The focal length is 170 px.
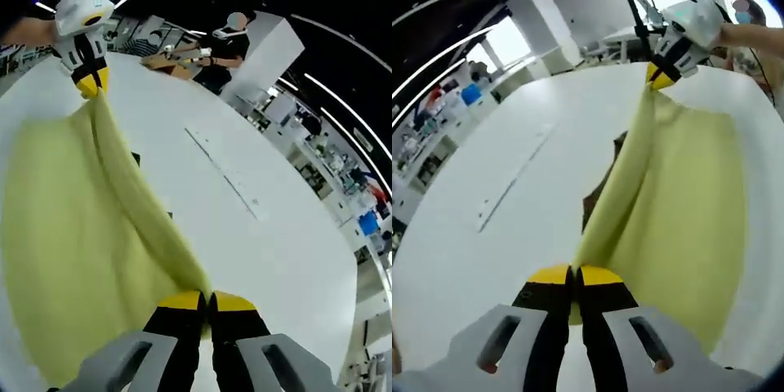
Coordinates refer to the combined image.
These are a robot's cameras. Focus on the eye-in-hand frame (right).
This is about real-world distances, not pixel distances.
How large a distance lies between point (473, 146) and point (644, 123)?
24.17 inches

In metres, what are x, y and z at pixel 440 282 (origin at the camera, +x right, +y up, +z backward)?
(-0.309, -0.192, -0.235)

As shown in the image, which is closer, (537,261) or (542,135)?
(537,261)

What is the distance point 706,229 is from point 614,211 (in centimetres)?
10.4

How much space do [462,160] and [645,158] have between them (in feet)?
2.061

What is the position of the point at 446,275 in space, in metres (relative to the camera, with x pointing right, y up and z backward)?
(-0.287, -0.169, -0.240)

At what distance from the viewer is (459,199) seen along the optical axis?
1.209ft

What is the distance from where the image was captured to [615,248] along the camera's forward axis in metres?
0.160

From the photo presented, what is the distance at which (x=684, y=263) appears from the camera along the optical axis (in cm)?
14.0

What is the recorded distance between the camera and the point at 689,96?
11.77 inches

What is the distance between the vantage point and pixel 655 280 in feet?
0.469

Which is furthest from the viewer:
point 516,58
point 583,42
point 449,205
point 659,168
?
point 516,58

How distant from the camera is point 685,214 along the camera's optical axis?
0.545ft

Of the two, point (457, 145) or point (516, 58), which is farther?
point (516, 58)

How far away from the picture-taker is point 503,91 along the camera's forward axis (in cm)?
259.5

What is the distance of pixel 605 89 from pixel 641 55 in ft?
6.380

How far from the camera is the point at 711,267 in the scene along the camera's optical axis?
12.7 cm
